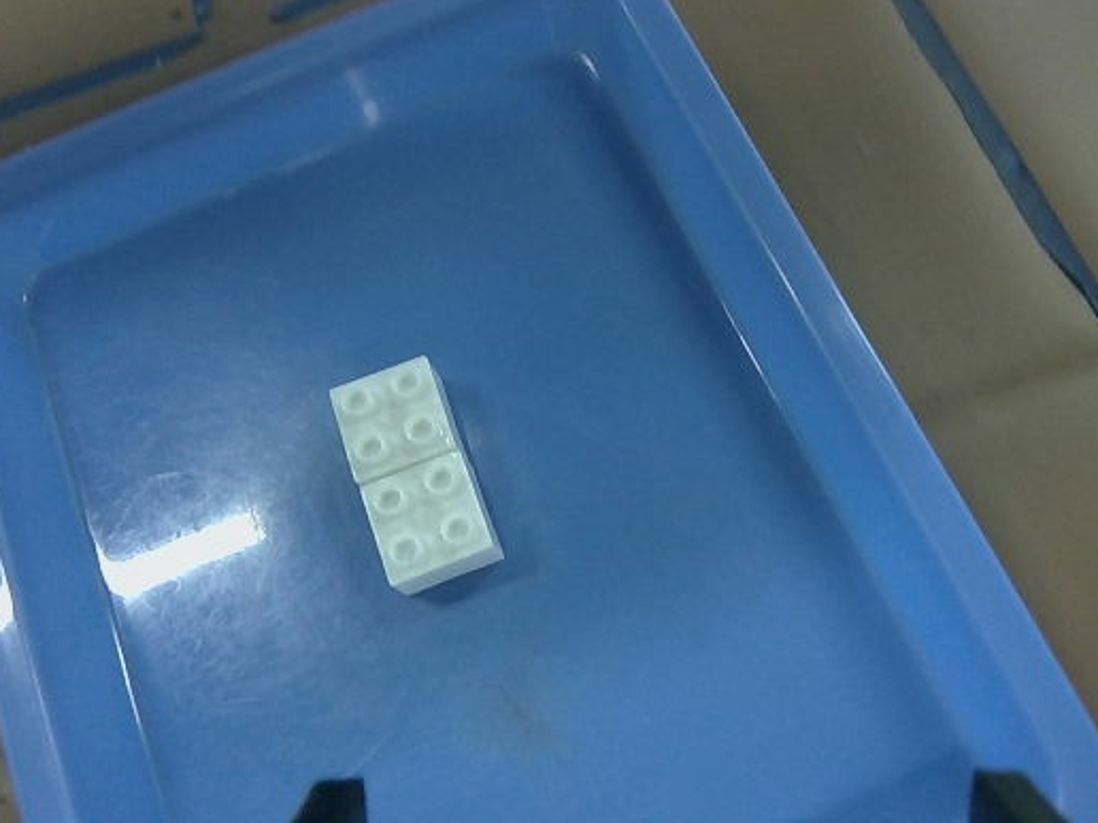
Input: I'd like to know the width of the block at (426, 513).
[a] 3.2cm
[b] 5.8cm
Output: [a]
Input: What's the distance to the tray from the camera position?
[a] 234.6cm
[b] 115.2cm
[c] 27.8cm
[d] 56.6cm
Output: [c]
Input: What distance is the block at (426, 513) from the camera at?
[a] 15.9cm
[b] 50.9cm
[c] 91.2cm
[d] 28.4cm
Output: [d]
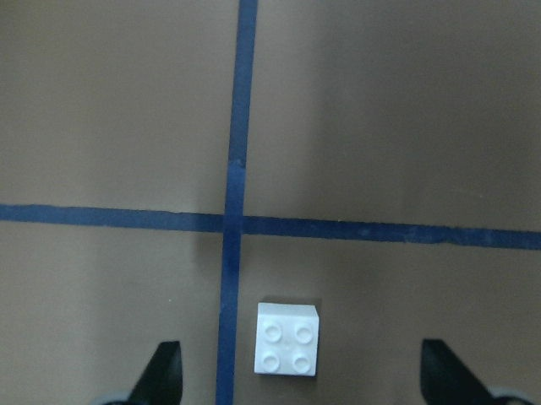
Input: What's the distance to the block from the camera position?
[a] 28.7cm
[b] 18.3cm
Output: [b]
